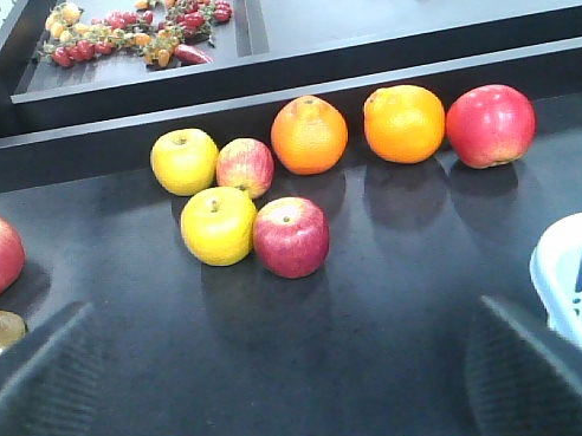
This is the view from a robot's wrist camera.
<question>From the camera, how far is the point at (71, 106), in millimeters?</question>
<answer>Depth: 804 millimeters.</answer>
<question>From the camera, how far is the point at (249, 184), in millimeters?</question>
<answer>Depth: 657 millimeters.</answer>
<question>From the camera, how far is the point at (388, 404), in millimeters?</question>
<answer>Depth: 484 millimeters.</answer>
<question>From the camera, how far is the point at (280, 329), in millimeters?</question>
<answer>Depth: 550 millimeters.</answer>
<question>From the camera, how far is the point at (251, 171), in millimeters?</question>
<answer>Depth: 654 millimeters.</answer>
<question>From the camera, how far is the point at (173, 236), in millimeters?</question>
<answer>Depth: 664 millimeters.</answer>
